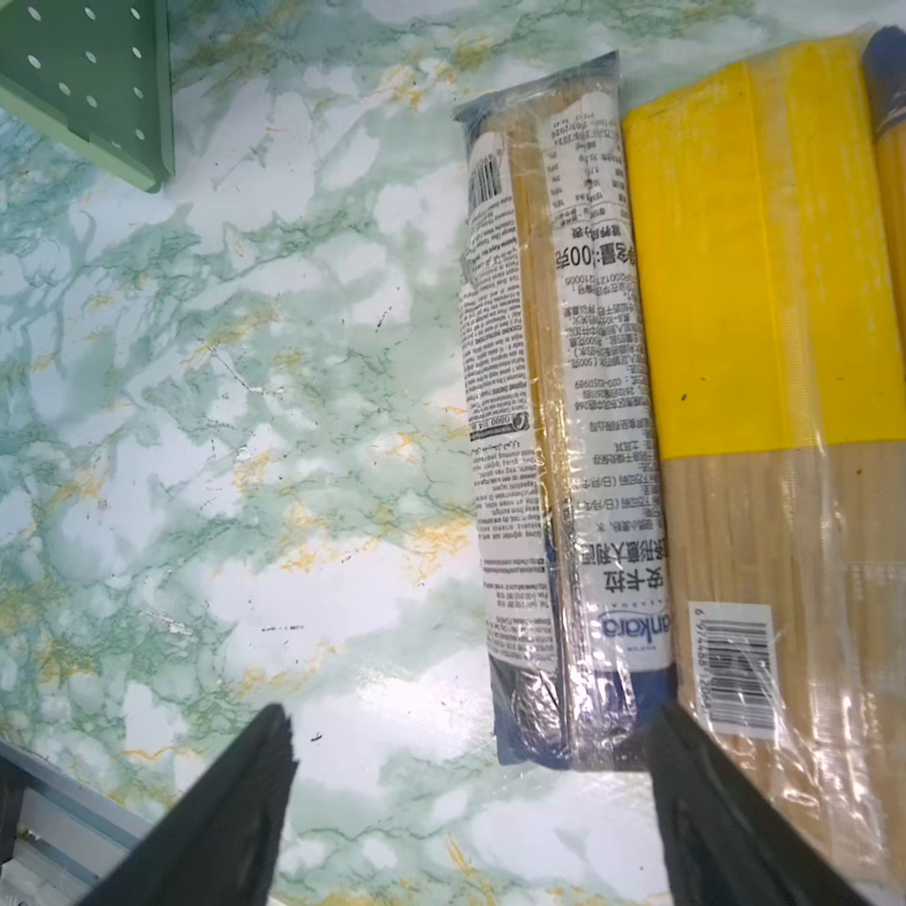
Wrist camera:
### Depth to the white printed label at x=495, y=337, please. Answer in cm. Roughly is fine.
Roughly 21 centimeters

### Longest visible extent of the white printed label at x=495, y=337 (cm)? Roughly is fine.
Roughly 21 centimeters

